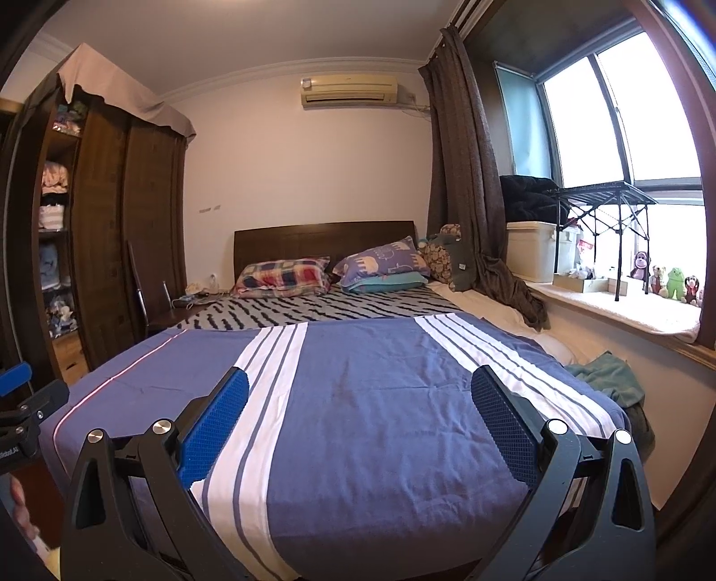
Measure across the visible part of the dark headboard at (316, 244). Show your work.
Physical size ≈ 149.9 cm
Opposite edges: (233, 255), (415, 232)
Size in the image = √((415 − 233)² + (255 − 232)²) = 183 px
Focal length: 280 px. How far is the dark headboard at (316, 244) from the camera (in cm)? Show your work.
Distance = focal length × physical size / size in the image = 280 × 149.9 / 183 = 229.4 cm
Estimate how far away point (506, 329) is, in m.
1.03
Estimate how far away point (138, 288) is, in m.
1.41
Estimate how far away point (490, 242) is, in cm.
147.2
